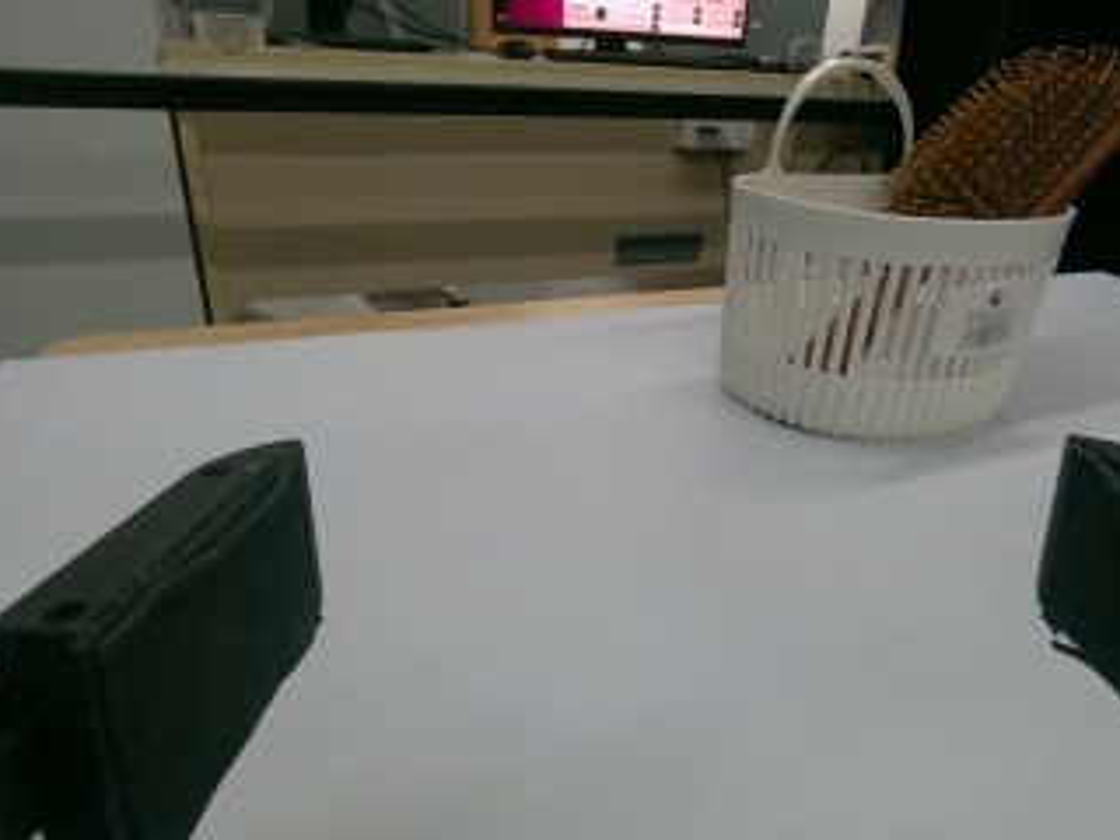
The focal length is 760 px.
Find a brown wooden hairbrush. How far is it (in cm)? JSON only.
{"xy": [1020, 145], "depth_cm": 35.7}
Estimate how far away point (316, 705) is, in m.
0.20
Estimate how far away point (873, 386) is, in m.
0.33
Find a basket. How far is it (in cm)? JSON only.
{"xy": [880, 302], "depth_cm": 31.4}
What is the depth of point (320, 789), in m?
0.17
